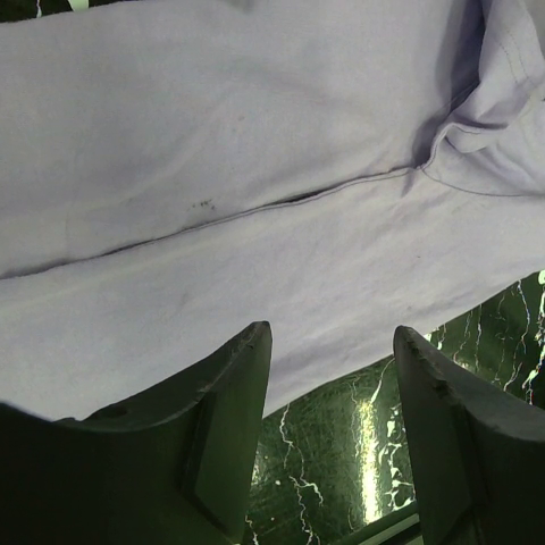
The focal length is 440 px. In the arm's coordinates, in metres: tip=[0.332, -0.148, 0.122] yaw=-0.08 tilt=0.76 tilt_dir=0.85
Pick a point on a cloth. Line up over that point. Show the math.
Cloth: pixel (152, 135)
Where the gripper would land: (233, 262)
Error right in the image ≈ -0.035 m
Error up in the image ≈ 0.065 m
Image right, in the arm's axes = (cos(yaw), sin(yaw)) = (cos(-0.08), sin(-0.08)) = (0.997, -0.080)
Image up, in the arm's axes = (-sin(yaw), cos(yaw)) = (0.080, 0.997)
Move = error right × image right + error up × image up = -0.035 × (0.997, -0.080) + 0.065 × (0.080, 0.997) = (-0.030, 0.068) m
Target = tip + move = (0.332, -0.148) + (-0.030, 0.068) = (0.302, -0.080) m
Distance to move = √((-0.030)² + 0.068²) = 0.074 m
Already lined up (within 0.02 m)? 0.074 ≥ 0.02, so no
